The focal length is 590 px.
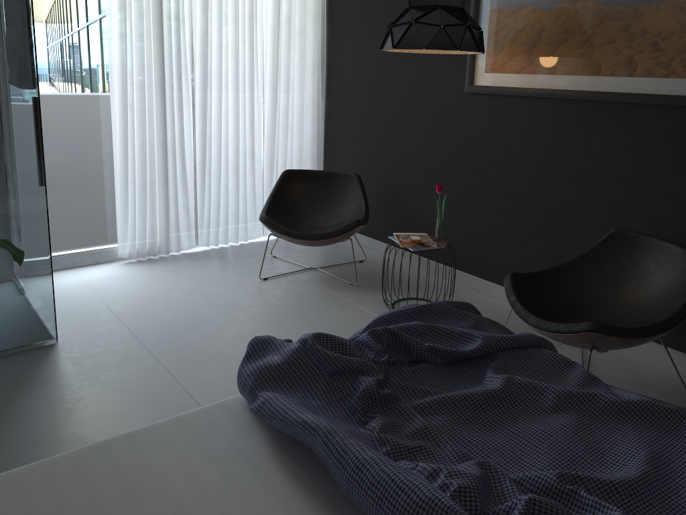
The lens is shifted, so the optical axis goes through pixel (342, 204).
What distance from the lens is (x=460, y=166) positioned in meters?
4.07

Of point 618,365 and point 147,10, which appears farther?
point 147,10

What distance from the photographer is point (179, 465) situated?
152 centimetres

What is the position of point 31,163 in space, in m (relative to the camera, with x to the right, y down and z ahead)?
(-1.51, -0.20, 2.88)

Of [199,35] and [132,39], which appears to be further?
[199,35]

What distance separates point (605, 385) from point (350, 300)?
2197 mm

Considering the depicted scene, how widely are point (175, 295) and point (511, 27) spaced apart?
106 inches

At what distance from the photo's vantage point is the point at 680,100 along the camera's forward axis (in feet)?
9.42

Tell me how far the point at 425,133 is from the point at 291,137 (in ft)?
4.28

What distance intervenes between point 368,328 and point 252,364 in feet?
1.47

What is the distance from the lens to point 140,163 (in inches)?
171

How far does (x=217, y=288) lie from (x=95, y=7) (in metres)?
2.10

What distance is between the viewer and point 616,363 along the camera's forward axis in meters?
3.10

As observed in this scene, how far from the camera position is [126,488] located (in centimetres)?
143

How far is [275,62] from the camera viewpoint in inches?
189

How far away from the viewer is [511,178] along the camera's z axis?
375cm

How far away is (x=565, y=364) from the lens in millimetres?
1844

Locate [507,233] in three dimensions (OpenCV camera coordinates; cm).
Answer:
(106, 18, 382)

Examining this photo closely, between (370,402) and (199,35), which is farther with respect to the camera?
(199,35)

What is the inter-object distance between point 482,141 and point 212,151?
2.11 meters

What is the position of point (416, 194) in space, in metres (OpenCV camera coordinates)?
(0.55, -0.07, 4.45)

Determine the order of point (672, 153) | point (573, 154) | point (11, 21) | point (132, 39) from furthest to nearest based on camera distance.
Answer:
point (132, 39), point (573, 154), point (672, 153), point (11, 21)

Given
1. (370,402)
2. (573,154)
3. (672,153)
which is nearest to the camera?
(370,402)
